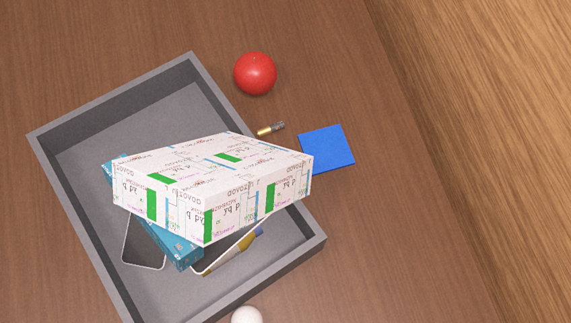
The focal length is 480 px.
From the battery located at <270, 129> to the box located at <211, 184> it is 31.2 centimetres.
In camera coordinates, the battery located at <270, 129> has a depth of 83.7 centimetres.
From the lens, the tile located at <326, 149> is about 83.1 centimetres away.
